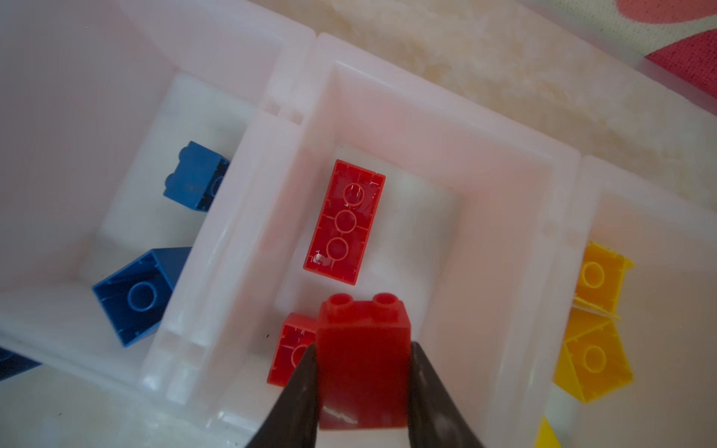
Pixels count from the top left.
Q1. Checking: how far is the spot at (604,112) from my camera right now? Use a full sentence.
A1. The spot at (604,112) is at a depth of 19.8 cm.

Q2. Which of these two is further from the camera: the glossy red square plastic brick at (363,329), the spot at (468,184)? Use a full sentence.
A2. Looking at the glossy red square plastic brick at (363,329) and the spot at (468,184), the one further back is the spot at (468,184).

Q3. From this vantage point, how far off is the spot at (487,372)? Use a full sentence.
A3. From the lens, the spot at (487,372) is about 9.9 cm away.

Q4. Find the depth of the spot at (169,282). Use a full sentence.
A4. The camera is separated from the spot at (169,282) by 12.2 cm.

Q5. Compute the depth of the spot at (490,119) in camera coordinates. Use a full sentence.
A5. The spot at (490,119) lies at roughly 10.5 cm from the camera.

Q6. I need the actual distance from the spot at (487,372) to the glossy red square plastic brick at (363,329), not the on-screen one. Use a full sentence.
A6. The distance from the spot at (487,372) to the glossy red square plastic brick at (363,329) is 5.8 cm.

